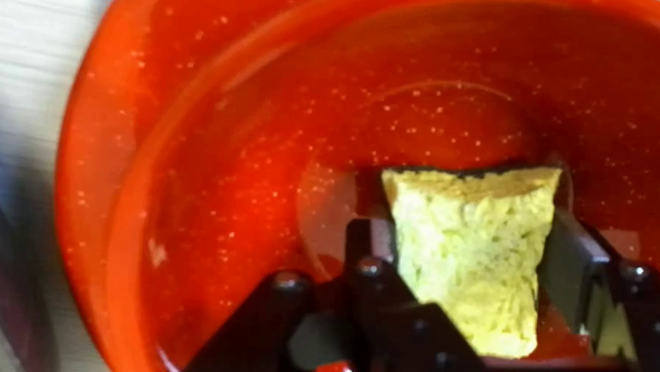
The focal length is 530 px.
What's the distance from my viewpoint to the point at column 7, row 160, in mm?
Answer: ~180 mm
Figure out whether the sponge at pixel column 481, row 257 or the point at column 447, row 359 is nearer the camera.
Answer: the point at column 447, row 359
Estimate the distance between the camera and the point at column 57, row 38. [mm]
Answer: ~158 mm
Please compare the point at column 590, row 263 and the point at column 484, row 290 and say which is nearer to the camera.
Answer: the point at column 590, row 263
Find out if the point at column 107, row 38 is farther than 320 mm from the camera
Answer: no
Estimate how far the sponge at pixel column 481, row 257 lies from the point at column 484, row 290 in the physical scene. [mm]
Answer: ~10 mm
